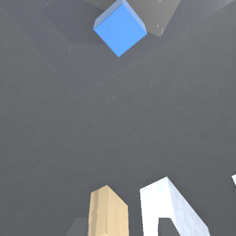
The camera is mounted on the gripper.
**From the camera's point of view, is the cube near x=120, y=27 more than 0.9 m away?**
no

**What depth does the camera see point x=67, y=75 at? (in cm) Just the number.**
48.1

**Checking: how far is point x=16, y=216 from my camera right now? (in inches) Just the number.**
75.0

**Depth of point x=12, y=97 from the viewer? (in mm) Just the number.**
1430

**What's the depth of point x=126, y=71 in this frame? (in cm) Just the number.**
135.6

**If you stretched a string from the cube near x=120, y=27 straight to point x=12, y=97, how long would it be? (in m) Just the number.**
1.162

